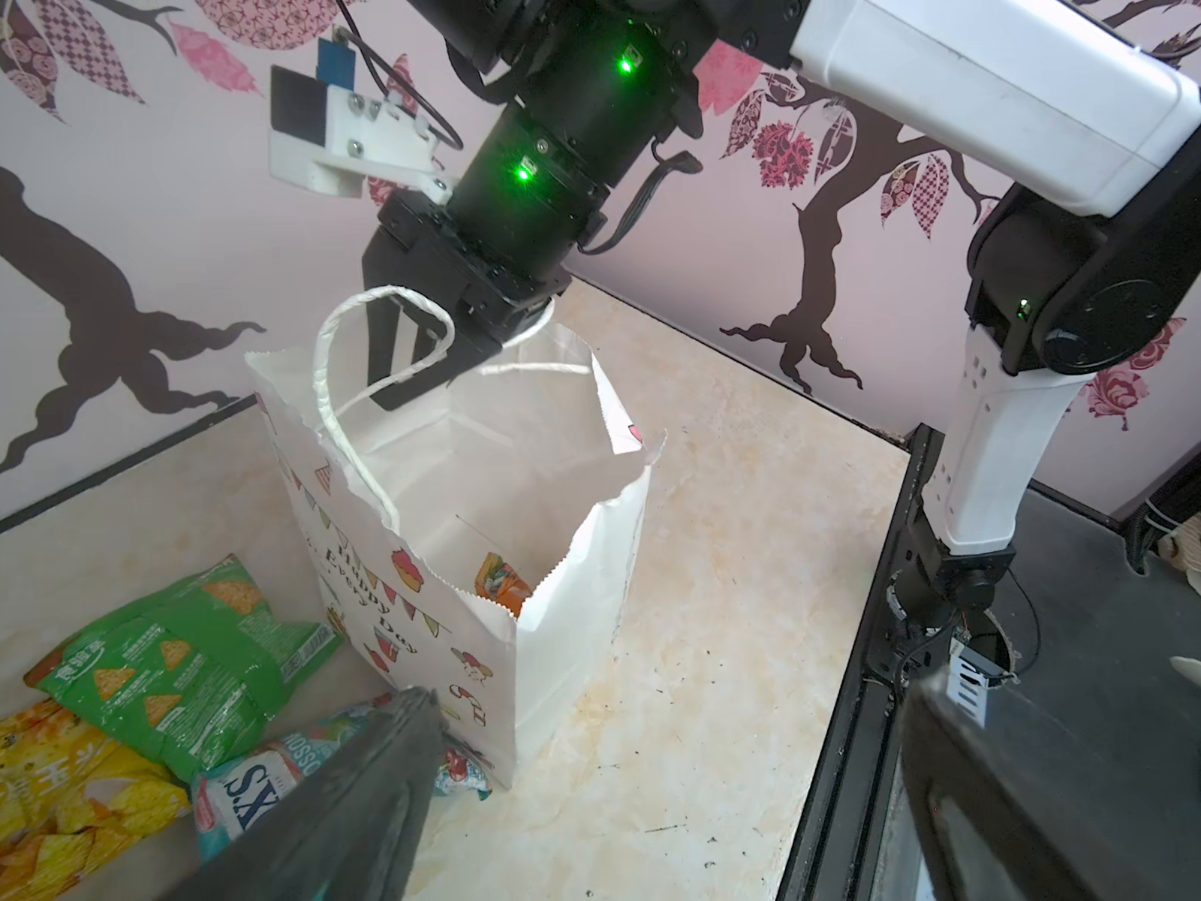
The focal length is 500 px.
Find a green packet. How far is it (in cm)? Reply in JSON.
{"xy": [179, 673], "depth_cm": 35.8}
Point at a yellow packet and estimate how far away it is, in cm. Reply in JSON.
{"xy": [68, 777], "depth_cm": 33.2}
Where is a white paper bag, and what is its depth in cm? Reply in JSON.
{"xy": [509, 467], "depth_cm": 43.0}
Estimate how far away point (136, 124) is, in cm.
45.6
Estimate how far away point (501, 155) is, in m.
0.219
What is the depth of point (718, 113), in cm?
70.4
